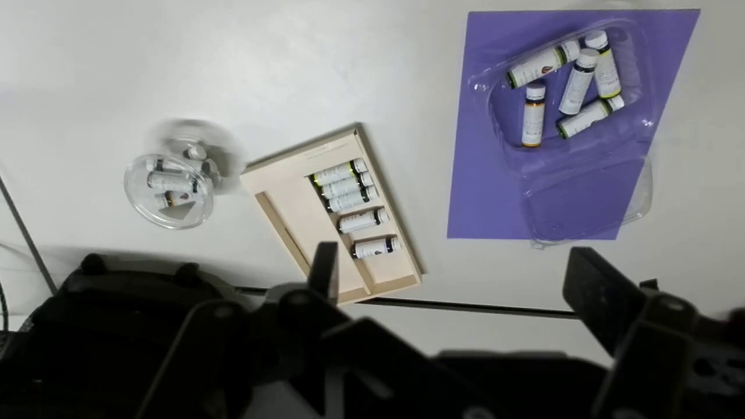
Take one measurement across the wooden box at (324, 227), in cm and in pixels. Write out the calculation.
True size ≈ 19.2 cm
Edge pixels: (284, 245), (392, 199)
Size in pixels = √((392 - 284)² + (245 - 199)²) = 117 px
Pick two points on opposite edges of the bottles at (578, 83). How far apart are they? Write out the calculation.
True size ≈ 8.0 cm
Edge pixels: (567, 114), (591, 49)
Size in pixels = √((591 - 567)² + (114 - 49)²) = 69 px
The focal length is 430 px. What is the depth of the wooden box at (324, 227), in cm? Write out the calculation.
Distance = focal length × true size / size in pixels = 430 × 19.2 / 117 = 70.6 cm
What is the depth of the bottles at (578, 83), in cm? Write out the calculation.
Distance = focal length × true size / size in pixels = 430 × 8.0 / 69 = 49.9 cm
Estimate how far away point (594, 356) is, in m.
0.824
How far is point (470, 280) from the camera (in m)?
0.728
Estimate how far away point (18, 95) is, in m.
0.575
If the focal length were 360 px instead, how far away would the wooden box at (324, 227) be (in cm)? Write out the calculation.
Distance = focal length × true size / size in pixels = 360 × 19.2 / 117 = 59.1 cm
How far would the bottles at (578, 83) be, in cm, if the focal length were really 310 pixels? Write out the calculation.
Distance = focal length × true size / size in pixels = 310 × 8.0 / 69 = 35.9 cm
